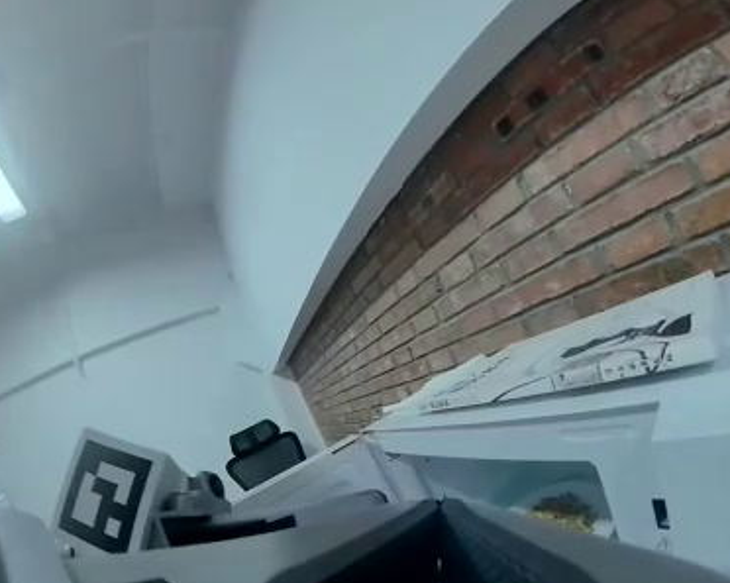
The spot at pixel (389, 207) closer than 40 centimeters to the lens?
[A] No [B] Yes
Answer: [A]
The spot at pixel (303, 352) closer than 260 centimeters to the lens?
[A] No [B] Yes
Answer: [B]
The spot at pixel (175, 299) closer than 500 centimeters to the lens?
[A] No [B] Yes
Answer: [B]
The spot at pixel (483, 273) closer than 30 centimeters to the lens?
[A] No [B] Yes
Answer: [A]
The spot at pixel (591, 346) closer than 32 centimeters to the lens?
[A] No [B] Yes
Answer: [B]
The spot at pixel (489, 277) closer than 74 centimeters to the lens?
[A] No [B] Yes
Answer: [B]
